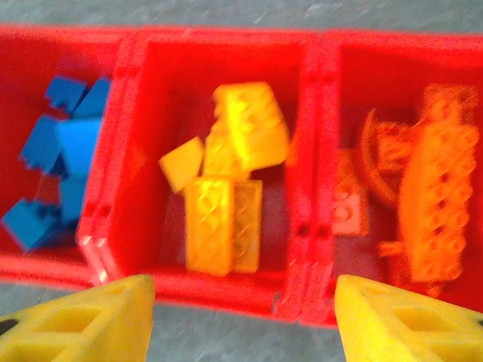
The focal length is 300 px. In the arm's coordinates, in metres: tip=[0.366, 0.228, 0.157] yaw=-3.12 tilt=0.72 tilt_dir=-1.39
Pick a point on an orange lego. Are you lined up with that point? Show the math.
Orange lego: pixel (351, 209)
Spot straight below the gripper: (267, 270)
Gap right in the image ~ 0.063 m
Gap up in the image ~ 0.044 m
Image right, in the arm's axes = (cos(yaw), sin(yaw)) = (cos(-3.12), sin(-3.12)) = (-1.000, -0.022)
Image up, in the arm's axes = (-sin(yaw), cos(yaw)) = (0.022, -1.000)
Move = gap right * image right + gap up * image up = 0.063 * (-1.000, -0.022) + 0.044 * (0.022, -1.000) = (-0.062, -0.045) m
Goal = tip + move = (0.366, 0.228) + (-0.062, -0.045) = (0.304, 0.183) m
Distance to move = sqrt((-0.062)**2 + (-0.045)**2) = 0.077 m
Lined up (within 0.02 m)? 0.077 >= 0.02, so no
